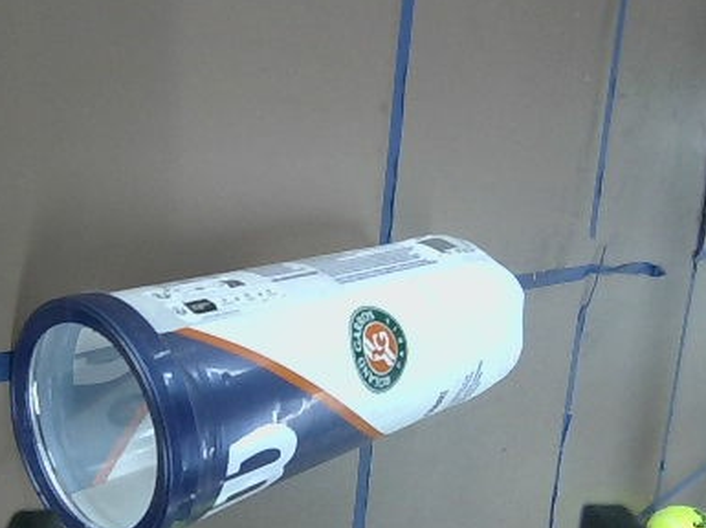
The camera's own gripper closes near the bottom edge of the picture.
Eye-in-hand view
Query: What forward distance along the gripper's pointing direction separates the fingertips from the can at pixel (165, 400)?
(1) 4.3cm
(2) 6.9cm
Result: 2
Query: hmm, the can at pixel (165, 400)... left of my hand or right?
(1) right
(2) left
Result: 2
